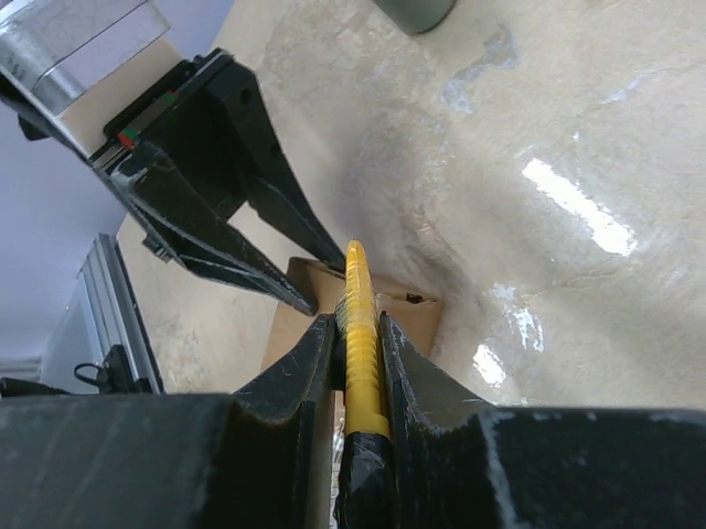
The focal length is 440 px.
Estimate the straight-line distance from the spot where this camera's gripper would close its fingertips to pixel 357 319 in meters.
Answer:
0.020

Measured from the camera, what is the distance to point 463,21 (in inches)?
11.47

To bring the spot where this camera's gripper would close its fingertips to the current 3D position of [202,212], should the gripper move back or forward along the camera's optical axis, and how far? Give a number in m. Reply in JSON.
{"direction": "forward", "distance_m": 0.046}

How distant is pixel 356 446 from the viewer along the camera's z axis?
0.089 meters

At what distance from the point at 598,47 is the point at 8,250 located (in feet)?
2.359

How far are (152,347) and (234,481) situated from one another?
0.535 meters

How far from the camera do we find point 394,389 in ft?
0.277

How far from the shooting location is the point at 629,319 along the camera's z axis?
209 millimetres

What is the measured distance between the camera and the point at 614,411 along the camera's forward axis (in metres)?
0.033

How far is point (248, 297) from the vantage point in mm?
405

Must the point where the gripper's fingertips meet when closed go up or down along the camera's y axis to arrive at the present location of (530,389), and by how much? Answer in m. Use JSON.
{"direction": "down", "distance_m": 0.046}

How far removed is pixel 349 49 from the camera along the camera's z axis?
0.360 metres

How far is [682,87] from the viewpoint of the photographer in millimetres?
207

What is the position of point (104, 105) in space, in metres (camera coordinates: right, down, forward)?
(-0.099, -0.064, 0.165)

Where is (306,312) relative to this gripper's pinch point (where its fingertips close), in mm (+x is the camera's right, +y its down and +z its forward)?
(-30, 5, 95)

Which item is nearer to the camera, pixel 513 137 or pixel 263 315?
pixel 513 137

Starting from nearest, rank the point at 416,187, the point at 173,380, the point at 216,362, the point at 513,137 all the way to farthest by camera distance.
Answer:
the point at 513,137, the point at 416,187, the point at 216,362, the point at 173,380

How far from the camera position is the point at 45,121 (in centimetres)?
21.0

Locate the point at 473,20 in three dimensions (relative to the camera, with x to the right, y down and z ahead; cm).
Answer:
(7.5, -16.7, 28.6)

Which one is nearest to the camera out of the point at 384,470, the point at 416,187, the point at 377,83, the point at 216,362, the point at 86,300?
the point at 384,470

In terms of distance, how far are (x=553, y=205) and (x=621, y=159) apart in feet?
0.129

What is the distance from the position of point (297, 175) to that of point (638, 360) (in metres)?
0.288

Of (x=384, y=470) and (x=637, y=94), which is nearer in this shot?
(x=384, y=470)

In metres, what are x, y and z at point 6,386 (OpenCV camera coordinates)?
(-0.340, 0.110, 0.409)

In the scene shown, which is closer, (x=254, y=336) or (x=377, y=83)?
(x=377, y=83)

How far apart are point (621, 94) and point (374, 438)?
0.227 m

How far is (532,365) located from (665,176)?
0.375 feet
